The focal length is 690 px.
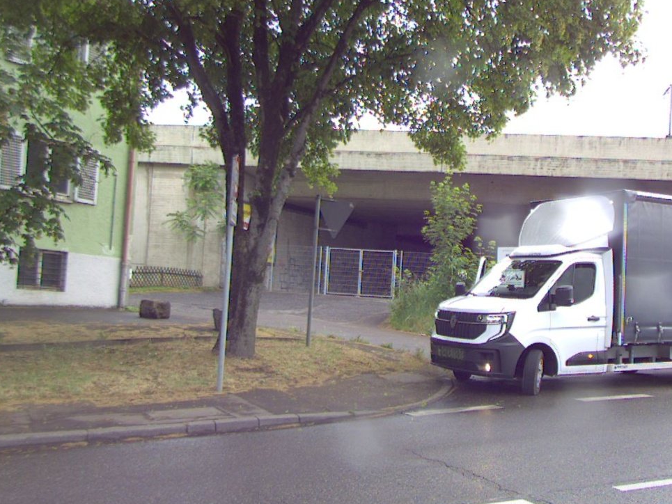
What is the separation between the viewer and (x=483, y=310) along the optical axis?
10.5 metres

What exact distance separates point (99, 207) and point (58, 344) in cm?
759

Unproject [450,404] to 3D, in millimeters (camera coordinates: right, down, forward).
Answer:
(1543, 1968, 9056)

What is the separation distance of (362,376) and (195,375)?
261cm

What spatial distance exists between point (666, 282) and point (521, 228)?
8.66 ft

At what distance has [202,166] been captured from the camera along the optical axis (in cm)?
3188

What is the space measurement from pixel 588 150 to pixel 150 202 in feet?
66.2

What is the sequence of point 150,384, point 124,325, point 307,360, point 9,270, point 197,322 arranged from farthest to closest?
point 9,270, point 197,322, point 124,325, point 307,360, point 150,384

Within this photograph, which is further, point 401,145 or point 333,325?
point 401,145

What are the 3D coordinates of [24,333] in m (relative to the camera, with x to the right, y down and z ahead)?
(-5.25, 1.33, 11.88)

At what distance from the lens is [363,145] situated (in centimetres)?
3111

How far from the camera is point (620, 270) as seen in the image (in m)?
11.1

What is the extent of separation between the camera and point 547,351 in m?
10.7

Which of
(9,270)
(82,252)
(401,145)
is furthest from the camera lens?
(401,145)

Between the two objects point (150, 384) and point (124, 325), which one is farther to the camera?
point (124, 325)

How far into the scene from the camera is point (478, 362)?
10329 mm

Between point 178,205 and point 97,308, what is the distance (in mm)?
16817

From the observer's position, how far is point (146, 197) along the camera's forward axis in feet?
110

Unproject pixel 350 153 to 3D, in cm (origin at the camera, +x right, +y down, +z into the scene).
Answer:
(70, -425, 3119)

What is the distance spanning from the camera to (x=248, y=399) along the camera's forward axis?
8.69 meters

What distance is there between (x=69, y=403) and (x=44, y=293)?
983cm

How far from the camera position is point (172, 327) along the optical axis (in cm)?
1370

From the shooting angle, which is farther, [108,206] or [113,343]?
[108,206]
